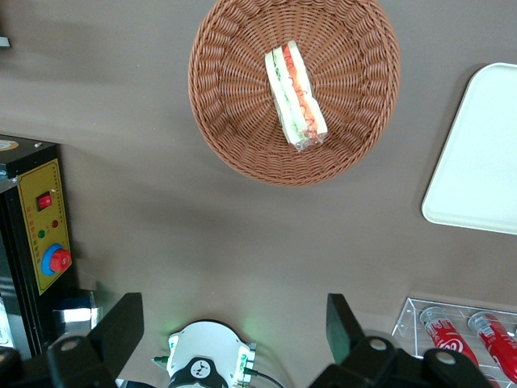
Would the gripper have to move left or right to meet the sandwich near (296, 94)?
right
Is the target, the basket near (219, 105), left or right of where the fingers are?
left
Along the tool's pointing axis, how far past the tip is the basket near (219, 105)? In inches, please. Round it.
14 inches
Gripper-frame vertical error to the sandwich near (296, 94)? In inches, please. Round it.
up by 6 inches
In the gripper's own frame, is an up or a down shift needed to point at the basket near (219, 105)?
up
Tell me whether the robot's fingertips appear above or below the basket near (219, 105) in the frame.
below
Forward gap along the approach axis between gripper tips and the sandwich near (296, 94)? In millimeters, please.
268 millimeters
